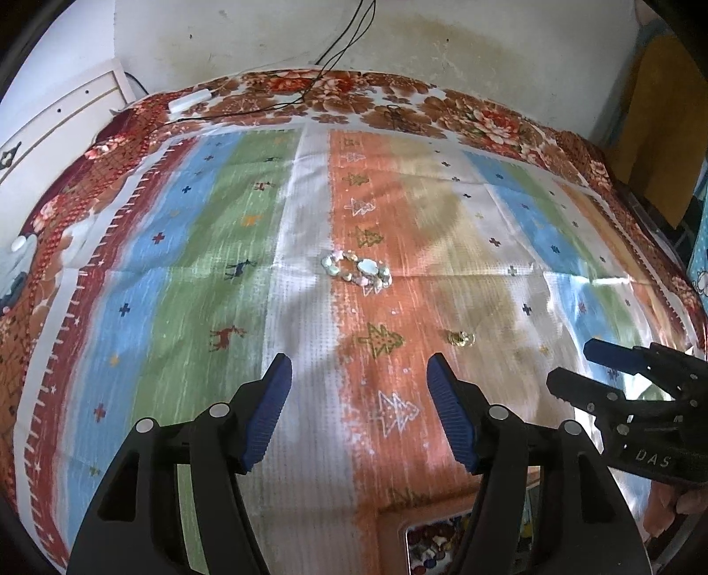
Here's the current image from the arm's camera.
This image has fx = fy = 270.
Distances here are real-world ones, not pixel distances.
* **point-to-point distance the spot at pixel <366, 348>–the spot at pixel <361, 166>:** 12.6 inches
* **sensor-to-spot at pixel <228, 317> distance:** 9.0 inches
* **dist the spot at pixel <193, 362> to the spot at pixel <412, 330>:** 7.9 inches
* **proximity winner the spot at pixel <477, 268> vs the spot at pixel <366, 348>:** the spot at pixel <366, 348>
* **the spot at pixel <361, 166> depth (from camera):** 16.6 inches
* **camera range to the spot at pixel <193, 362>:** 7.7 inches
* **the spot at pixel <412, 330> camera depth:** 10.0 inches
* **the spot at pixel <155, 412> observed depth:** 6.3 inches
